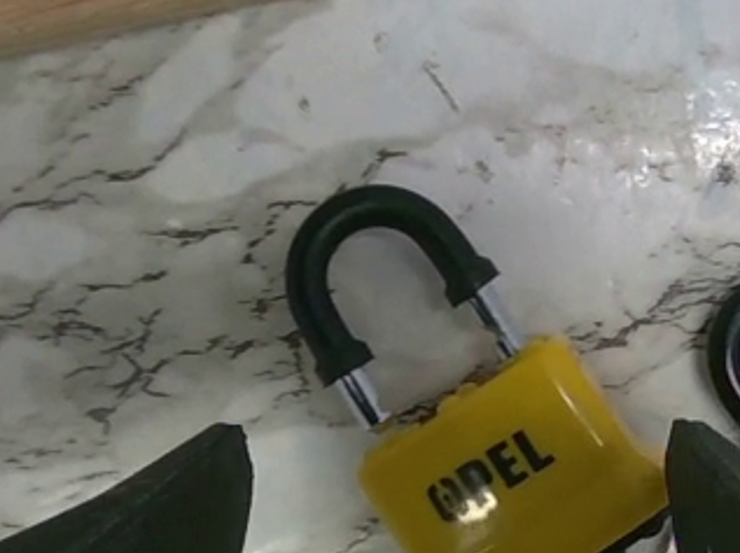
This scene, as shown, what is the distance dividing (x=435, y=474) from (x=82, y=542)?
0.068m

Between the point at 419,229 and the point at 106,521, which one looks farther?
the point at 419,229

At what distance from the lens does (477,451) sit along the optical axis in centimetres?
15.2

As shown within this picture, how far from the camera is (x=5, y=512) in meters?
0.192

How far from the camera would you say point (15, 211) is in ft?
0.620

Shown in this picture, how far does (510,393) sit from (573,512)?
22 millimetres

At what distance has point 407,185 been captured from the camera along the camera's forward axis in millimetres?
178

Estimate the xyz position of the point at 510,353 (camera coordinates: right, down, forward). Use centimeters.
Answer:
(2.6, 1.4, 16.7)

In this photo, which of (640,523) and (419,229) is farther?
(419,229)

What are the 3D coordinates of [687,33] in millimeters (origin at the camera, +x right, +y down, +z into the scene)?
(60, -46, 170)

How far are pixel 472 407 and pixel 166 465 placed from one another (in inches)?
2.02

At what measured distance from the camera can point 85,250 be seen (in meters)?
0.187

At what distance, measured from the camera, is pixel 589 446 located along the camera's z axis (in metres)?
0.148

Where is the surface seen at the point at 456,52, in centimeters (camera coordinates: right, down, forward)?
(1.7, -4.2, 17.6)

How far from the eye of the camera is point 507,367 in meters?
0.155

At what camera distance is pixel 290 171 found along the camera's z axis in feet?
0.594

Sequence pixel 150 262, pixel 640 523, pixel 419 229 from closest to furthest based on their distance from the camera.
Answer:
pixel 640 523
pixel 419 229
pixel 150 262

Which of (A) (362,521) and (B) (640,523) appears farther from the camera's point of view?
(A) (362,521)

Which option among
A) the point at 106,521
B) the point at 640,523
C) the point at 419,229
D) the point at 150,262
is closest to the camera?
the point at 106,521

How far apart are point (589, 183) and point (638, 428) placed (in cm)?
4.9

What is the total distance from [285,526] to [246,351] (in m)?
0.036

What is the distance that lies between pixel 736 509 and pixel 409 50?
0.356 ft

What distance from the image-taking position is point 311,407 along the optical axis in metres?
0.182
